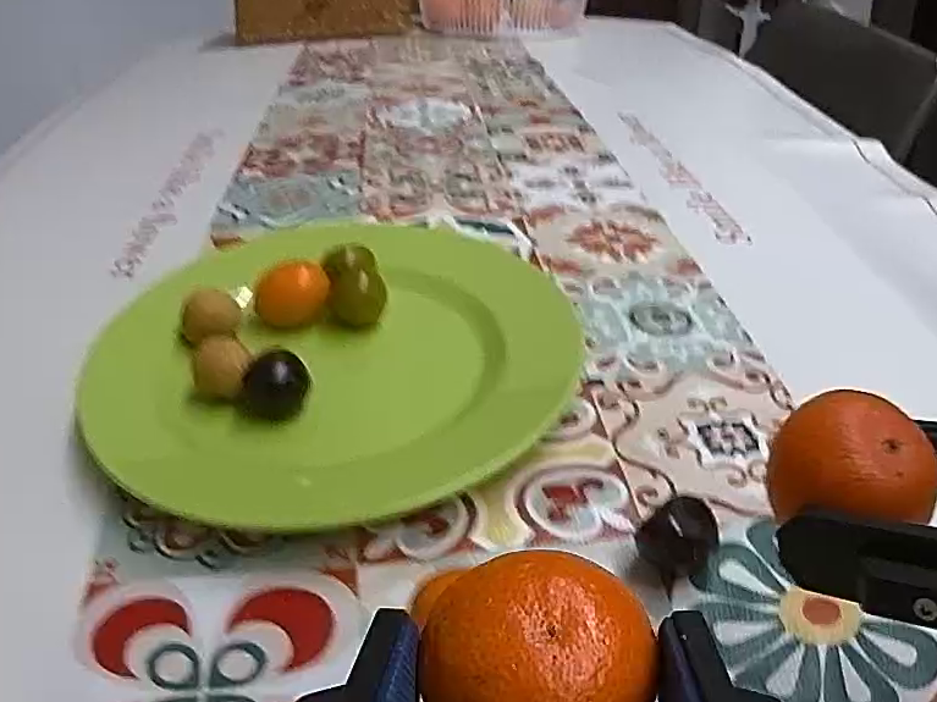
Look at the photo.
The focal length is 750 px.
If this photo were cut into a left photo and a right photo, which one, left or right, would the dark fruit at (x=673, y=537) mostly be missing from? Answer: left
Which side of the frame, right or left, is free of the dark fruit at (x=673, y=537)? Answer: left
